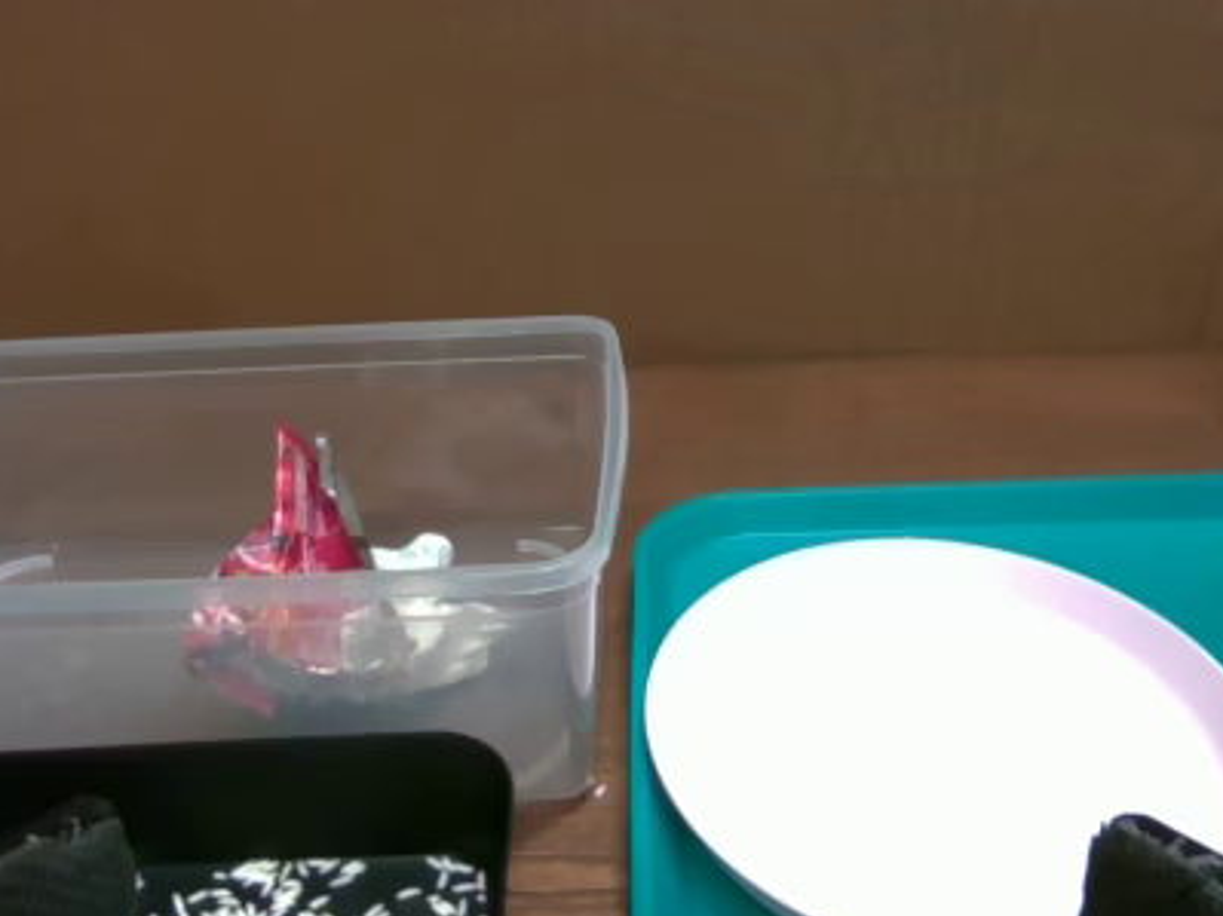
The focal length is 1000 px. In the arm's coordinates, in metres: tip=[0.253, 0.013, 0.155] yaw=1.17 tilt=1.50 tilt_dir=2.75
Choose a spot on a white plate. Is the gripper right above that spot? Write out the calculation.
White plate: pixel (927, 700)
Where the gripper would land: below the image
Error right in the image ≈ 0.101 m
Error up in the image ≈ 0.195 m
Image right, in the arm's axes = (cos(yaw), sin(yaw)) = (cos(1.17), sin(1.17)) = (0.390, 0.921)
Image up, in the arm's axes = (-sin(yaw), cos(yaw)) = (-0.921, 0.390)
Move = error right × image right + error up × image up = 0.101 × (0.390, 0.921) + 0.195 × (-0.921, 0.390) = (-0.140, 0.169) m
Goal = tip + move = (0.253, 0.013) + (-0.140, 0.169) = (0.113, 0.182) m
Length of the move = √((-0.140)² + 0.169²) = 0.219 m
Lined up (within 0.02 m)? 0.219 ≥ 0.02, so no
